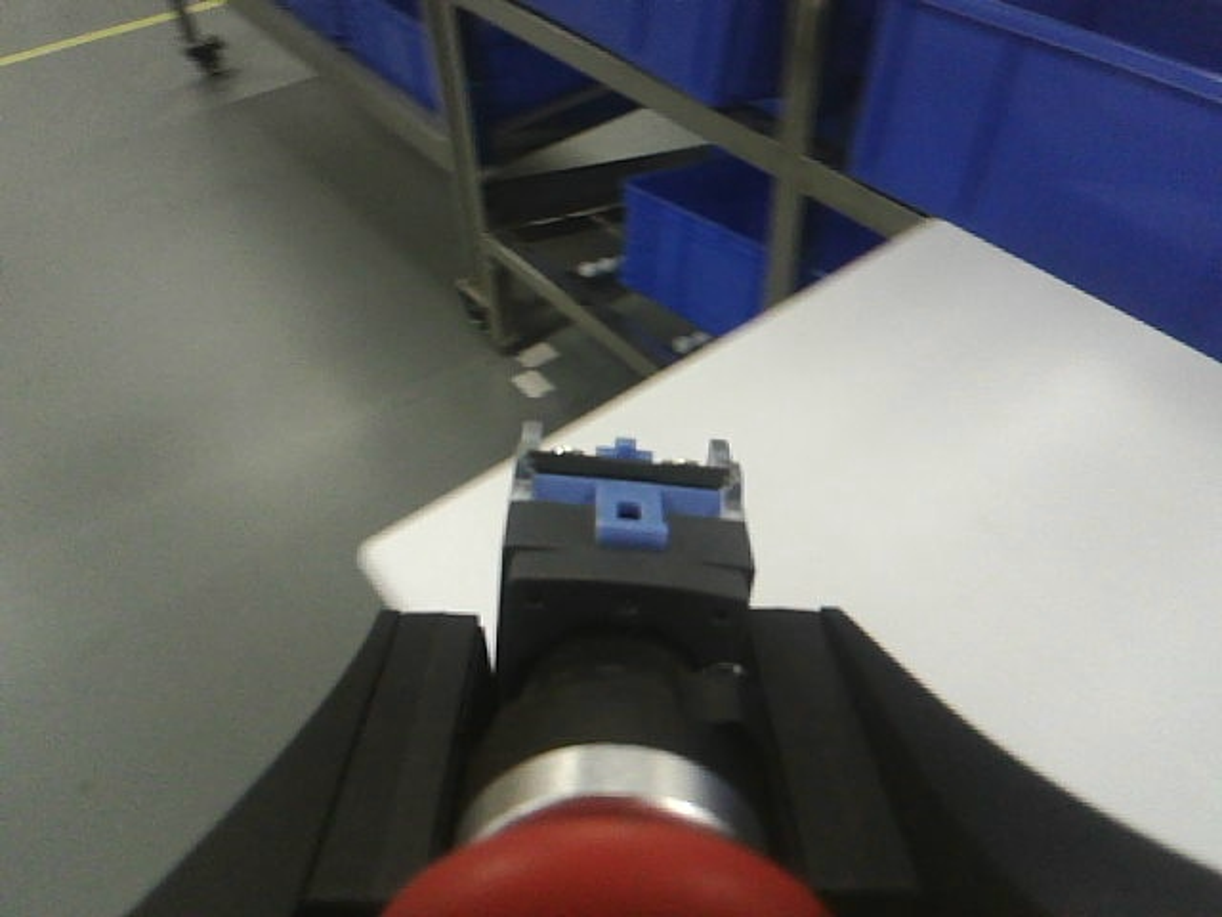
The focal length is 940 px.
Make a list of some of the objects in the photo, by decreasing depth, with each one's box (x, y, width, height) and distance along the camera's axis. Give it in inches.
- metal shelf rack: [229, 0, 693, 374]; 62.9 in
- blue plastic bin: [346, 0, 244, 122]; 60.8 in
- blue plastic bin: [621, 159, 261, 175]; 53.1 in
- blue plastic bin: [852, 0, 370, 357]; 27.2 in

